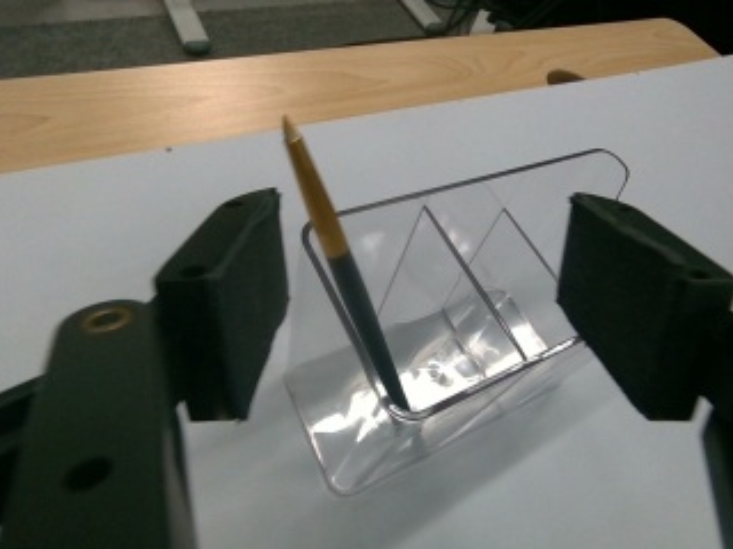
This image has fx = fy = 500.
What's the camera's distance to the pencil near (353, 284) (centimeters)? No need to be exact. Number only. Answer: 14
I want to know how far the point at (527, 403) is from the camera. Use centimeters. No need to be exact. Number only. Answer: 23
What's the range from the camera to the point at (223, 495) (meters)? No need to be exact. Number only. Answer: 0.19
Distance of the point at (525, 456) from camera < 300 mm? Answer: yep
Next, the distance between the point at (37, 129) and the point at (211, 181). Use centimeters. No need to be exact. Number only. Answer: 11
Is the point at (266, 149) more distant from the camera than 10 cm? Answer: yep
